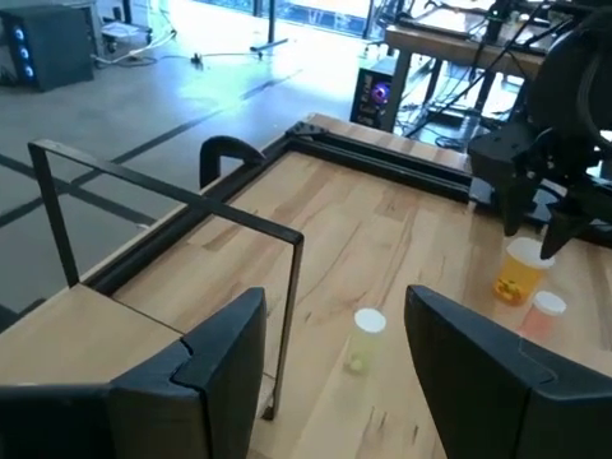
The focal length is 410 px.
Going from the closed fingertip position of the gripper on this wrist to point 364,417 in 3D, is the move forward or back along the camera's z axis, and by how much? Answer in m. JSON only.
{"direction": "forward", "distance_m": 0.228}

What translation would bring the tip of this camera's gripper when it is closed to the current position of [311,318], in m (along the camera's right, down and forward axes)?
(-0.002, 0.069, 0.308)

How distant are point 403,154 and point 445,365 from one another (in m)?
0.665

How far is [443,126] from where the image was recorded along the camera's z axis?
270.0 centimetres

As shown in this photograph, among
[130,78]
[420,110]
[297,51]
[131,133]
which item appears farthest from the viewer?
[297,51]

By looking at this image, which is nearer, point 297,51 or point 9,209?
point 9,209

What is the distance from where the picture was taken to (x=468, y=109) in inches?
112.16

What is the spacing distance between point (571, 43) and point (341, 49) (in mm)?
4624

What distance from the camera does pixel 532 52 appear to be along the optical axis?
160.7 centimetres

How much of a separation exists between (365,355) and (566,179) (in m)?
0.234

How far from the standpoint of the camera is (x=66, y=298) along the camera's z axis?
33.8cm

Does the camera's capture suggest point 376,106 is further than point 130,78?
No

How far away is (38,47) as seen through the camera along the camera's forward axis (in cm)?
277.7

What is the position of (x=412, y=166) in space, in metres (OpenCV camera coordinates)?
(0.177, -0.105, 0.694)

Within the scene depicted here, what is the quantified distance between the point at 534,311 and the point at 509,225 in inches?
4.01

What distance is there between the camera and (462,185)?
65.5cm

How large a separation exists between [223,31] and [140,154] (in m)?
2.788

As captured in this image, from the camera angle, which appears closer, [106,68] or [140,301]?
[140,301]

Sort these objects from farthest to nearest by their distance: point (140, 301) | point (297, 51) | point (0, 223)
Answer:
point (297, 51) > point (0, 223) > point (140, 301)

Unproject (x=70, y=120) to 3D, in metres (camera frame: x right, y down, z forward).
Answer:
(-1.489, -0.690, 2.568)

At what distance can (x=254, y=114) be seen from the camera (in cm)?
296.8

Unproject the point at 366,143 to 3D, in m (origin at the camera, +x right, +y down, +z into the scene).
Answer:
(0.106, -0.151, 0.731)

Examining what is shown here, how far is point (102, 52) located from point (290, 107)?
5.682 ft

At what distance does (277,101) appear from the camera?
10.559ft

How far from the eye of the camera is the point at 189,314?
0.400 meters

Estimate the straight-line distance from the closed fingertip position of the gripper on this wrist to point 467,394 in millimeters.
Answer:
42

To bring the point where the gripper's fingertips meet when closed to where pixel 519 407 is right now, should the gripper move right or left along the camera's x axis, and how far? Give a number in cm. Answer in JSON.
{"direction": "right", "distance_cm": 2.3}
